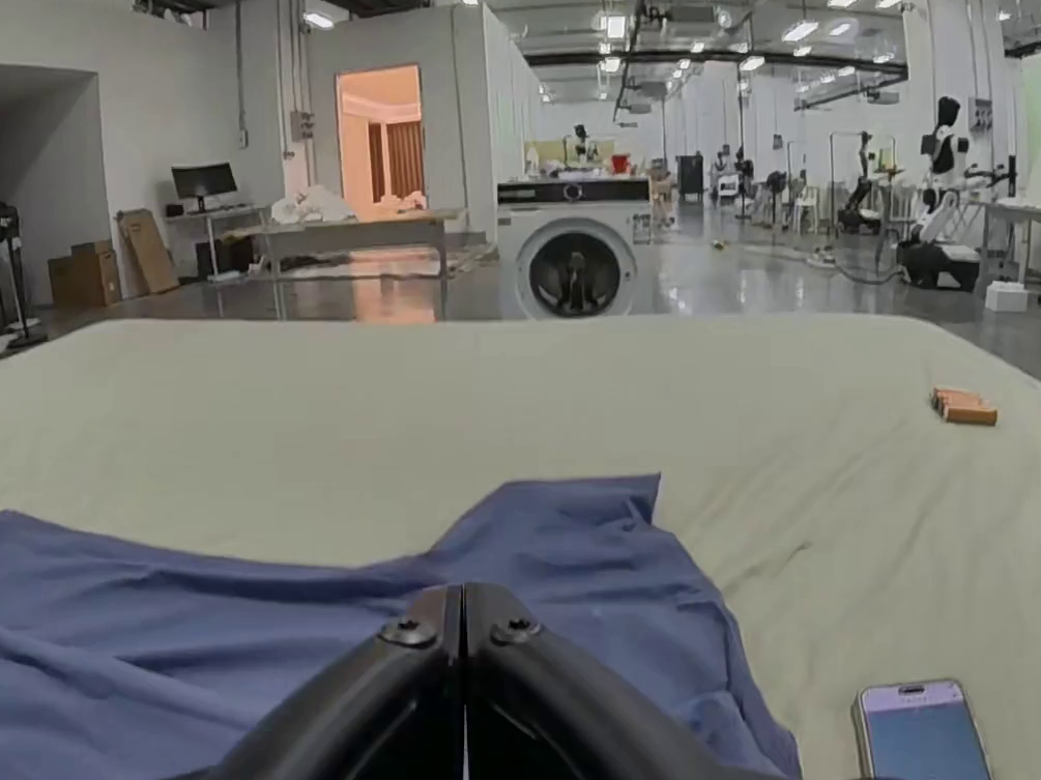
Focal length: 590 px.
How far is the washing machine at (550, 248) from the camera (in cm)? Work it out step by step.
Real size ≈ 51.5 cm
Edges: (498, 248), (632, 248)
Size in pixels = 632 − 498 = 134 px
Depth = focal length × real size / size in pixels = 590 × 51.5 / 134 = 226.8 cm
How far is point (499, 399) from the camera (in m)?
0.784
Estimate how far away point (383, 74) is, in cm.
707.6
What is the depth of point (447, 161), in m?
7.134
